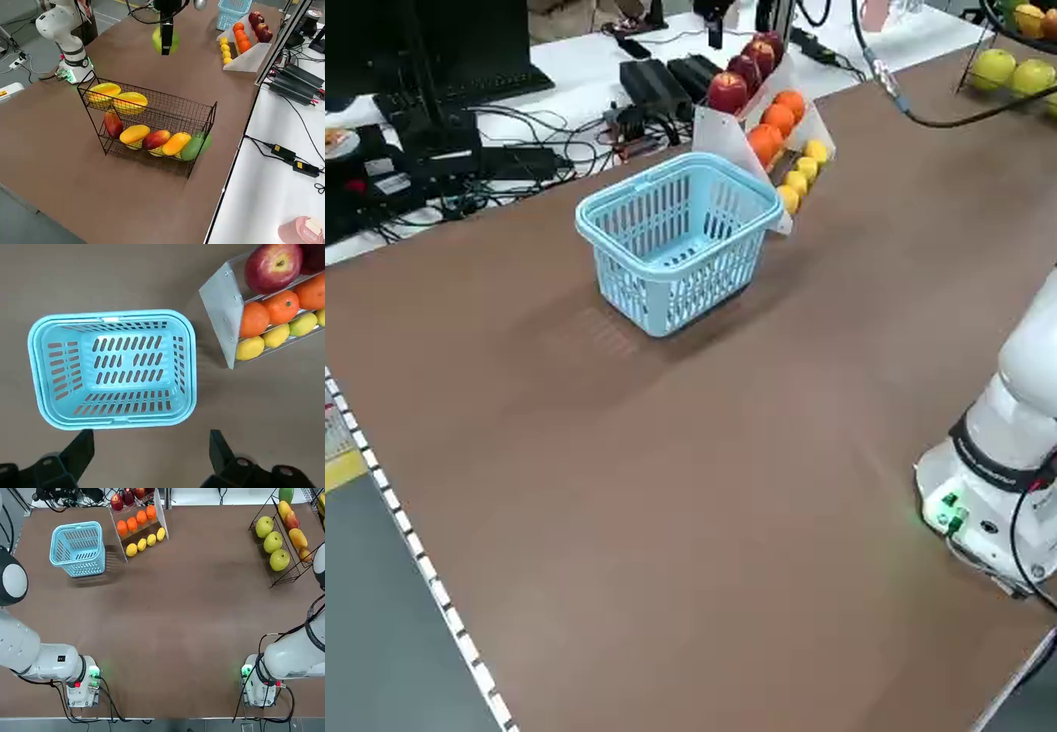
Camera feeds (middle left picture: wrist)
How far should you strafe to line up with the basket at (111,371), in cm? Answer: 14.7 centimeters to the left.
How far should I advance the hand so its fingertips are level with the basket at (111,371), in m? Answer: 0.411 meters.
